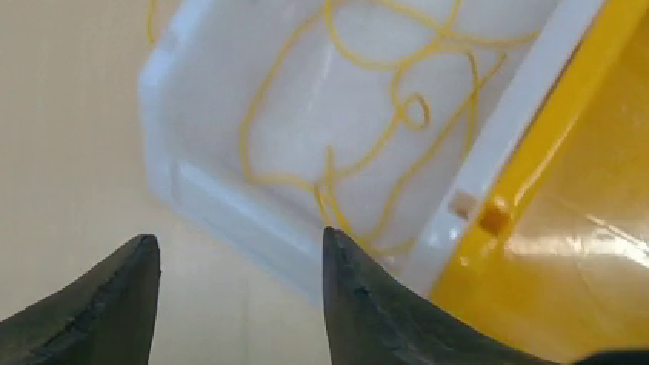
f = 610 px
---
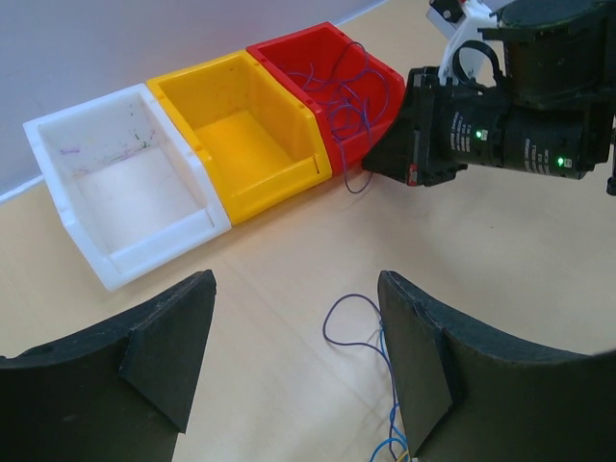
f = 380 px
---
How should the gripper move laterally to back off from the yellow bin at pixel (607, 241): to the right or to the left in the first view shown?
left
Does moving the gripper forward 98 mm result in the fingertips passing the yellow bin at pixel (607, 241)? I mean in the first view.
yep
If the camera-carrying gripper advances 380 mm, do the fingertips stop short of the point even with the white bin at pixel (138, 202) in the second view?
nope
